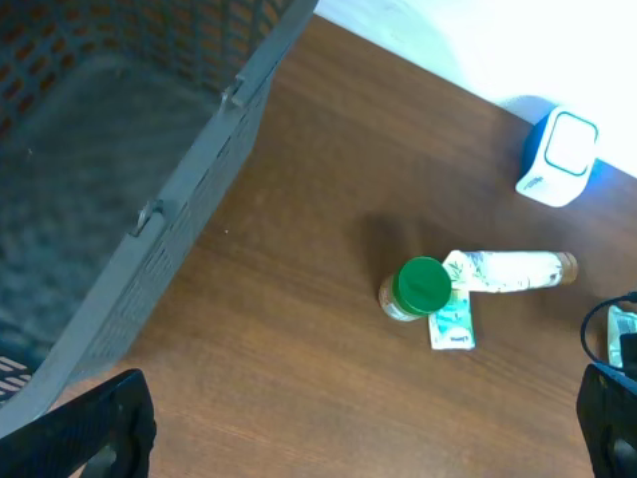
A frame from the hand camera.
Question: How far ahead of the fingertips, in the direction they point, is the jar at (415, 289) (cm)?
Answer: 35.3 cm

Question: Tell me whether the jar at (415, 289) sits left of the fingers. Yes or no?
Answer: no

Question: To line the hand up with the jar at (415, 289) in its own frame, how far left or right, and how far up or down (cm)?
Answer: 5.3 cm right, 20.1 cm down

